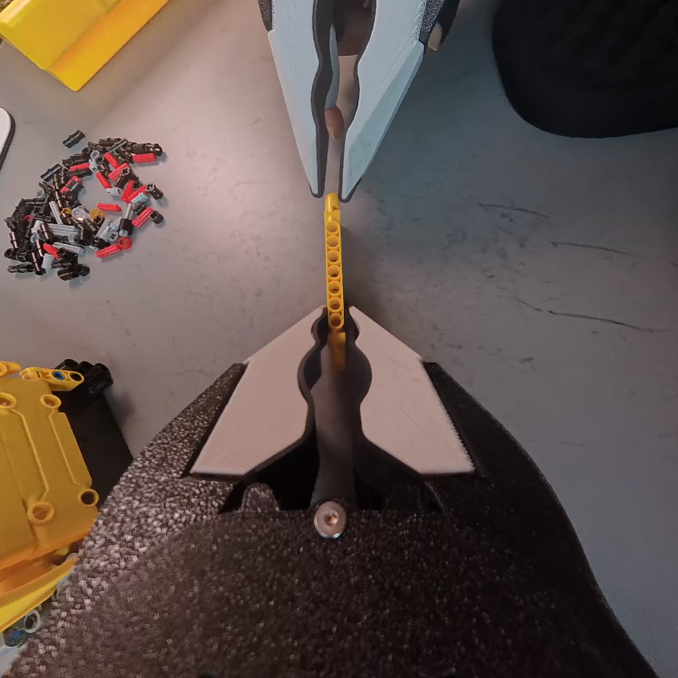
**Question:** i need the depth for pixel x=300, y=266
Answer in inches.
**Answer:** Approx. 6.6 inches

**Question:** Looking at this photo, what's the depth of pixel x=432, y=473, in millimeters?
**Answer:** Approx. 64 millimeters

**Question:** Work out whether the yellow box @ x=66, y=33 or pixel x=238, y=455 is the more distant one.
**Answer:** The yellow box @ x=66, y=33

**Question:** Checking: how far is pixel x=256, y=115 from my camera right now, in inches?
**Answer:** Approx. 7.8 inches

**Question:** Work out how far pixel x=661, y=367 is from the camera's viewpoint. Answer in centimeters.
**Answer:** Approx. 12.5 centimeters

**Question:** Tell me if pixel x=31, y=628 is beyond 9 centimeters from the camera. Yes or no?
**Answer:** Yes

